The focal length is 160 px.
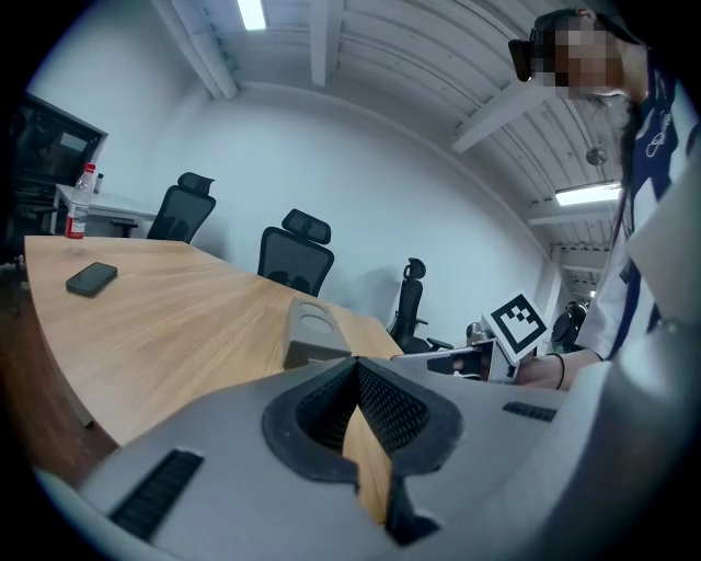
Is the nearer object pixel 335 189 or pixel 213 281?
pixel 213 281

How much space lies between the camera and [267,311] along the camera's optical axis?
455 mm

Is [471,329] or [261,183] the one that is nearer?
[471,329]

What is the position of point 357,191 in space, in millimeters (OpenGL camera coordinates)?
(46, 857, -1516)

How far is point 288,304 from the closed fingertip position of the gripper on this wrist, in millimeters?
539

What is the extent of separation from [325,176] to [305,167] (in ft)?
0.764

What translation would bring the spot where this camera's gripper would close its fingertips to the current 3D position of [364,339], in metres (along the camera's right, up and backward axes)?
(0.031, -0.158, -0.439)

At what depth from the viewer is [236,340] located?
10.76 inches

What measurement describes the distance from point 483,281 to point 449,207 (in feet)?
3.571

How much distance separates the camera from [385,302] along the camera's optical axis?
1.719 m

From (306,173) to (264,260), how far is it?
1.016 m

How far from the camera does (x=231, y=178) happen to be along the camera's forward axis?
1.304 meters

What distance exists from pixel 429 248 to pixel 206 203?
2124 mm

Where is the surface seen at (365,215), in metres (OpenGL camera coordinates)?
(0.122, 0.619, -1.563)

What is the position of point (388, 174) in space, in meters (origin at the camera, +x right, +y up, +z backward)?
(0.366, 1.071, -1.528)

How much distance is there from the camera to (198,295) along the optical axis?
341 millimetres

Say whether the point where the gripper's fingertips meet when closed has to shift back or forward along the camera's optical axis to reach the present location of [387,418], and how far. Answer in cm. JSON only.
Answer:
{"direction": "back", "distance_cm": 3.9}

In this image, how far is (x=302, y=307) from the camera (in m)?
0.426

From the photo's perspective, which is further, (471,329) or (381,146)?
(381,146)

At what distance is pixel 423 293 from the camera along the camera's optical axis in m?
1.774

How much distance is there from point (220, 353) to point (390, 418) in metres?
0.293

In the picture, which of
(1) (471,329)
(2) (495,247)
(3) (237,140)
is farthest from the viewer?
(2) (495,247)

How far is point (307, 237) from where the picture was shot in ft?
3.708

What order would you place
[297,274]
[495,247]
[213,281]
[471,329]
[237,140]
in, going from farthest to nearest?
[495,247]
[237,140]
[297,274]
[213,281]
[471,329]

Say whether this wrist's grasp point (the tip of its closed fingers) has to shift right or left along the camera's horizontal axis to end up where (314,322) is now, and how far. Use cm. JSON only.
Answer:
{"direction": "left", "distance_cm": 9.5}

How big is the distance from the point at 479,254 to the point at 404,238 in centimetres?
110.7

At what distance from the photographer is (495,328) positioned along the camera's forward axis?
0.136m
